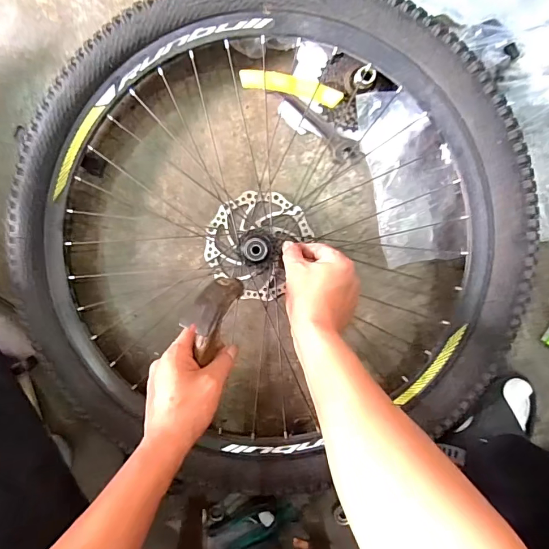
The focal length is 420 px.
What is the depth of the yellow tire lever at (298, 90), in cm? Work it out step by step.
Endpoints: (238, 74), (343, 99)
Actual size ≈ 13.1 cm
Size in pixels = √((343 - 238)² + (99 - 74)²) = 108 px
Depth = focal length × actual size / size in pixels = 420 × 13.1 / 108 = 50.9 cm
